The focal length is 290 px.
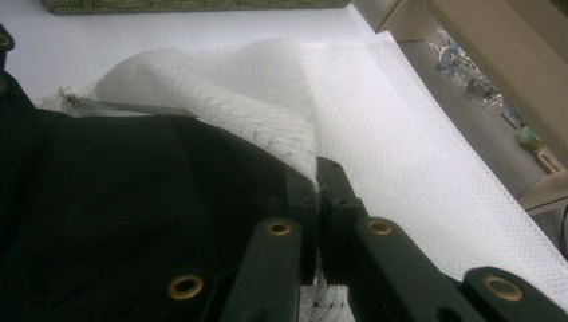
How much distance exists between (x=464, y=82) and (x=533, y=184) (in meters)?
0.828

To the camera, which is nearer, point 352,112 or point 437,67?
point 352,112

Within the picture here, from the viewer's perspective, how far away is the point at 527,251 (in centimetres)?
33.0

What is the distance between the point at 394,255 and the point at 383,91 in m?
0.341

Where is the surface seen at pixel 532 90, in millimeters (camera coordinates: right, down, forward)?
(1192, -335, 1383)

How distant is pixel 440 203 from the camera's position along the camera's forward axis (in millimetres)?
313

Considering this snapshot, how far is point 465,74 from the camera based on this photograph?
209.1 cm

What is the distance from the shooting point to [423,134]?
14.06 inches

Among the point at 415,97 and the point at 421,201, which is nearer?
the point at 421,201

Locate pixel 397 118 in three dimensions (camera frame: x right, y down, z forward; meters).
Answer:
(0.138, -0.051, 0.353)

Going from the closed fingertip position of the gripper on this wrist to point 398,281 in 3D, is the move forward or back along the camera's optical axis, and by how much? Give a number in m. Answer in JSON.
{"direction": "back", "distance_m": 0.059}

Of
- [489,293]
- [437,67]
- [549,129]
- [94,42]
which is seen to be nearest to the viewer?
[489,293]

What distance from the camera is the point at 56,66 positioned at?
229mm

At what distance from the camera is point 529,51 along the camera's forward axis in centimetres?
134.3

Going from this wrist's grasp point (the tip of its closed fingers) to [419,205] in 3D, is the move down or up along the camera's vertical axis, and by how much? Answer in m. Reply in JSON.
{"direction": "down", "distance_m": 0.040}

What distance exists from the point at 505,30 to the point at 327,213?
5.835 ft

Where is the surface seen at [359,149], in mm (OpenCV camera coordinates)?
(80, -12, 304)

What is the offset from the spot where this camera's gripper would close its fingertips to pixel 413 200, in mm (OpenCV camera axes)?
(125, 35, 187)

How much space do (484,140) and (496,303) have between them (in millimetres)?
2292

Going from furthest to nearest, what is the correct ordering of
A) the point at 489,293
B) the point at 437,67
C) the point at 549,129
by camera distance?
the point at 437,67
the point at 549,129
the point at 489,293

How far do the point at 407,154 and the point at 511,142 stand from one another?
2.261 meters

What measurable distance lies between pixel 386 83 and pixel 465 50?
149.4 cm

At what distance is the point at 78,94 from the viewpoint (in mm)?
219

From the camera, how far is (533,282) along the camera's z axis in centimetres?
31.0

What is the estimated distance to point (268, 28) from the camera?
0.347 meters

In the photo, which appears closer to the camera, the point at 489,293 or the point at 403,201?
the point at 489,293

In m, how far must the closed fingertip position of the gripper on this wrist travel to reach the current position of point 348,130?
0.213
